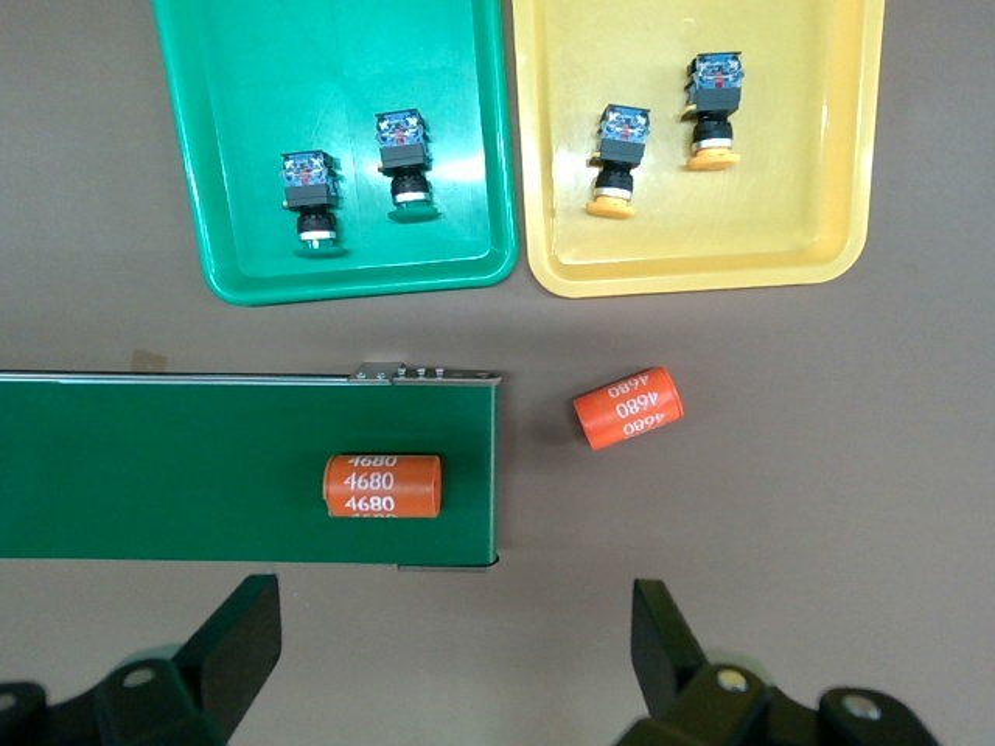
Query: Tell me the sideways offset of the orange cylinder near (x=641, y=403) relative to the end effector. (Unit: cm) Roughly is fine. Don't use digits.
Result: Right by thirteen centimetres
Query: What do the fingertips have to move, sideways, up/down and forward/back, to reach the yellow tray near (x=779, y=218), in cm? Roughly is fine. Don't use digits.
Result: Right by twenty-four centimetres, up by fifteen centimetres, forward by thirty-four centimetres
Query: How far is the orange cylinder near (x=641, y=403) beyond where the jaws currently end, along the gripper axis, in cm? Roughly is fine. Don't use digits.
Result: Thirty-two centimetres
